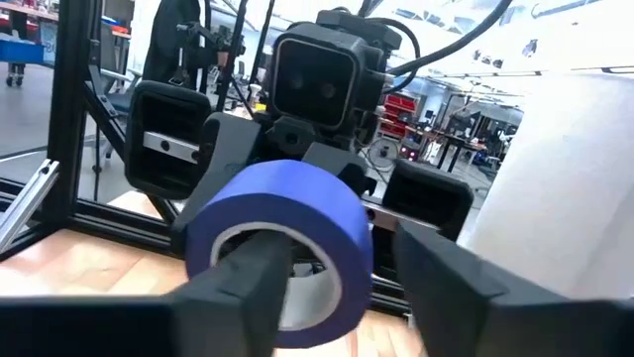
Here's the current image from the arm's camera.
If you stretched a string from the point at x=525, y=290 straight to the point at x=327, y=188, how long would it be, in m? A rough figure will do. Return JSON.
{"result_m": 0.06}
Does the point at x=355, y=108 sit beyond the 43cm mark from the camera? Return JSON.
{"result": false}
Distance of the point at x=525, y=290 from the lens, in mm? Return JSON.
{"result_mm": 61}
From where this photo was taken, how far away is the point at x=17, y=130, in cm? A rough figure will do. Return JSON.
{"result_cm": 284}
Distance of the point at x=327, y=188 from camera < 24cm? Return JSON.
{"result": true}
